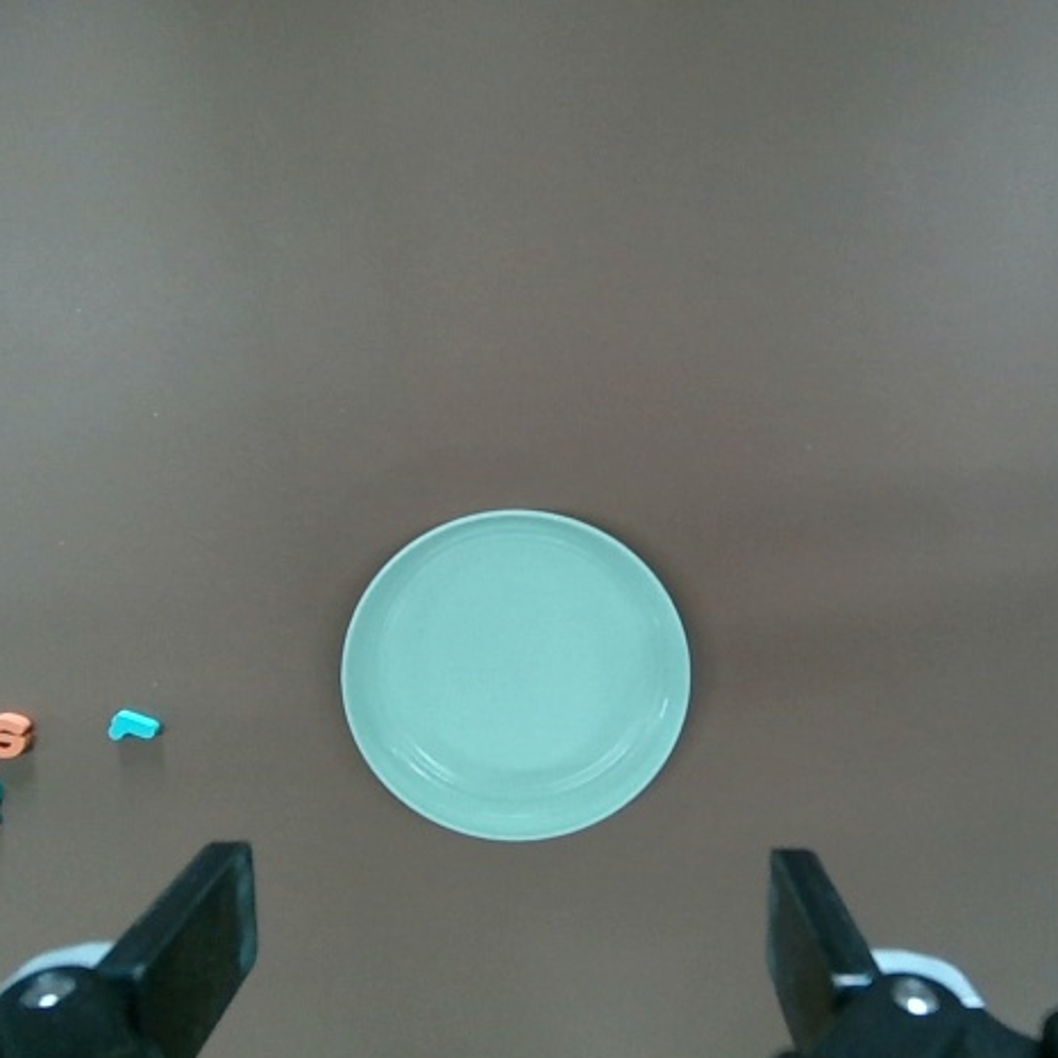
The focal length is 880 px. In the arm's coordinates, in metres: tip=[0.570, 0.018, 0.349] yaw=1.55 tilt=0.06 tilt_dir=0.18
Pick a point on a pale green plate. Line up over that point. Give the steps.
Pale green plate: pixel (514, 670)
Going straight down, the gripper lands at: (545, 546)
Error right in the image ≈ -0.019 m
Error up in the image ≈ -0.075 m
Image right, in the arm's axes = (cos(yaw), sin(yaw)) = (cos(1.55), sin(1.55)) = (0.021, 1.000)
Image up, in the arm's axes = (-sin(yaw), cos(yaw)) = (-1.000, 0.021)
Move = error right × image right + error up × image up = -0.019 × (0.021, 1.000) + (-0.075) × (-1.000, 0.021) = (0.075, -0.021) m
Goal = tip + move = (0.570, 0.018) + (0.075, -0.021) = (0.645, -0.003) m
Distance to move = √(0.075² + (-0.021)²) = 0.078 m
Already lined up (within 0.02 m)? 0.078 ≥ 0.02, so no
